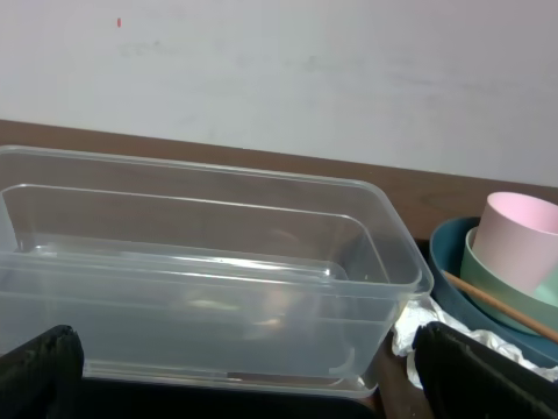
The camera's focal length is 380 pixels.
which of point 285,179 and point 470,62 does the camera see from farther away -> point 470,62
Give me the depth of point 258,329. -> 23.9 cm
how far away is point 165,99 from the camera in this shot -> 56.8 cm
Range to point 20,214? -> 30.5 cm
